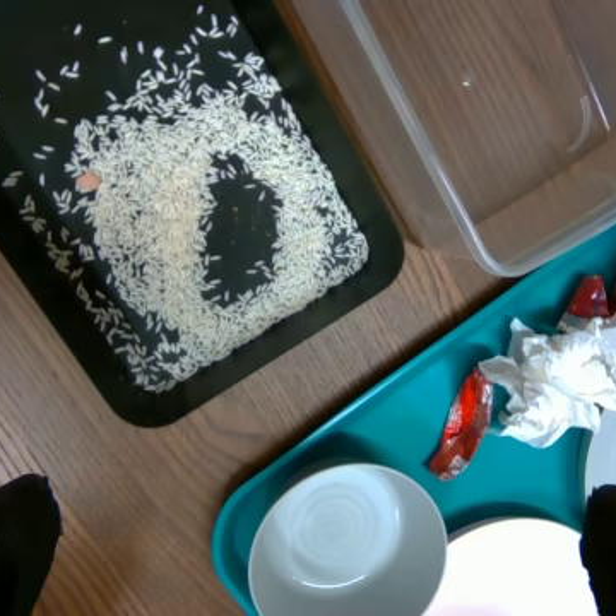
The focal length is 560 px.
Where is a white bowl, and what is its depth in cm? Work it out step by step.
Pixel: (348, 548)
Edge pixels: (255, 539), (445, 539)
Apparent span = 445 - 255 = 190 px
True span ≈ 11.8 cm
Distance from the camera = focal length × true span / apparent span = 560 × 11.8 / 190 = 34.8 cm
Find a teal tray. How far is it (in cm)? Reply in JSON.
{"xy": [519, 479], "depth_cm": 39.6}
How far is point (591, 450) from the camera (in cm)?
38.7
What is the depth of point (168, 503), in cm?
34.9
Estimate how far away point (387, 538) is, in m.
0.373
